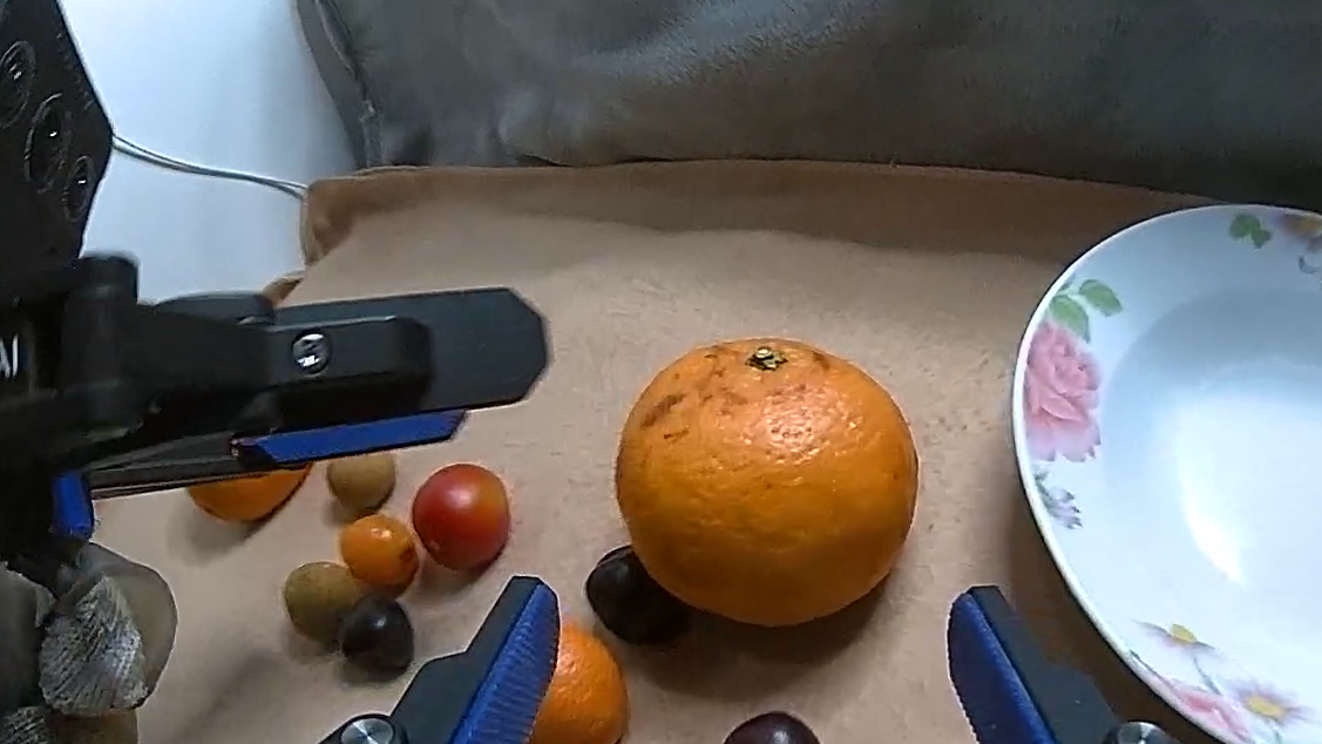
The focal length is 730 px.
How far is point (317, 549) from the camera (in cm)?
23.4
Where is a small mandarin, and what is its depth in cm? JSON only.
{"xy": [576, 696], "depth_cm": 14.9}
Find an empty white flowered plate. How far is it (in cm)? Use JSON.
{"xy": [1303, 489], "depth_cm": 15.0}
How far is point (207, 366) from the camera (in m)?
0.07
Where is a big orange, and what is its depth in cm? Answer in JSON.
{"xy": [766, 479], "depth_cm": 14.3}
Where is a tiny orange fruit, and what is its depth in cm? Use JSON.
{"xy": [379, 549], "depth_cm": 20.9}
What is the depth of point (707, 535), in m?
0.14
